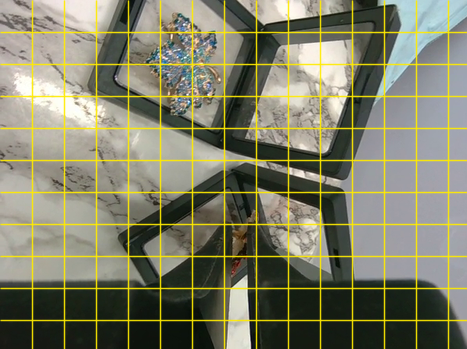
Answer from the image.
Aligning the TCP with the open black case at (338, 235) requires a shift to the right.
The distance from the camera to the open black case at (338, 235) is 5.1 inches.
